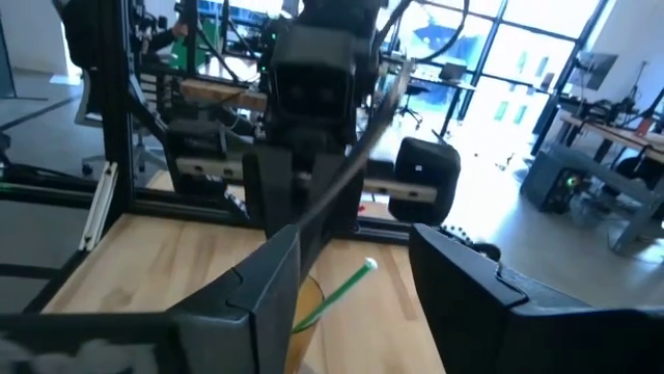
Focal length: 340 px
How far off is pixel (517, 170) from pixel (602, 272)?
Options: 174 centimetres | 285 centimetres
174 centimetres
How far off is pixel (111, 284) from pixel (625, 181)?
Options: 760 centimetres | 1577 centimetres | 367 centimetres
367 centimetres
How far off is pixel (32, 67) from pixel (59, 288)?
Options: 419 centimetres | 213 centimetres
419 centimetres
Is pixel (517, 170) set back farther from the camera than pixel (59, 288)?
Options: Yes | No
Yes
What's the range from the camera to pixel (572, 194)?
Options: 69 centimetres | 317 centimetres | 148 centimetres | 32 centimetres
317 centimetres
